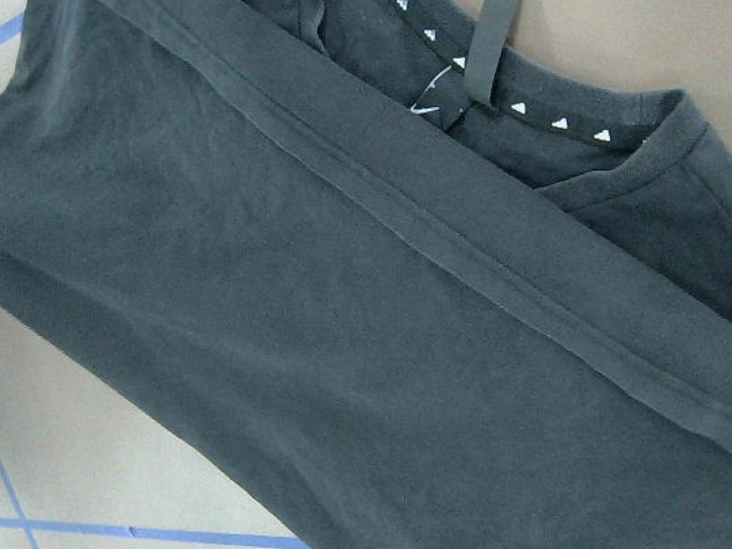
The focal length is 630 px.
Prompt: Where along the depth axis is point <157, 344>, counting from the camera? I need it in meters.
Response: 0.400 meters

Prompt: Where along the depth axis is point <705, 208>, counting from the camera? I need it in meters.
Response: 0.259 meters

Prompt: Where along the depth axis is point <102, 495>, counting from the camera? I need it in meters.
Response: 0.533 meters

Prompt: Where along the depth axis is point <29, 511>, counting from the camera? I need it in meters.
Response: 0.594 meters

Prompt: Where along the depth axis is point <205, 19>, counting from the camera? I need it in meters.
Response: 0.326 meters

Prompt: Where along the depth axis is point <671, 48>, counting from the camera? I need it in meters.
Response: 0.250 meters

